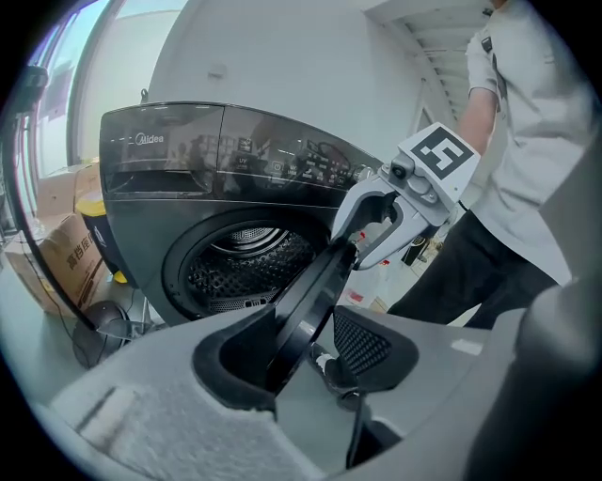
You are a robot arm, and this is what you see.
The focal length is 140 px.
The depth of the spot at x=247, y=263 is 17 inches.
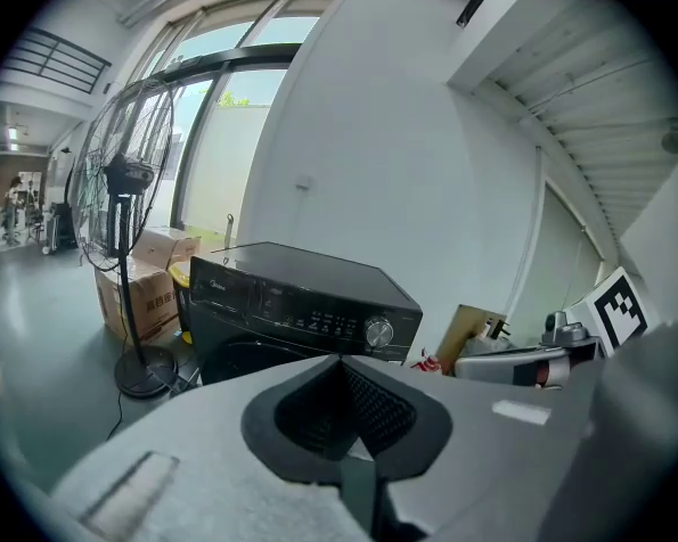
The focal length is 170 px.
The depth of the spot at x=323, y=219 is 41 inches.
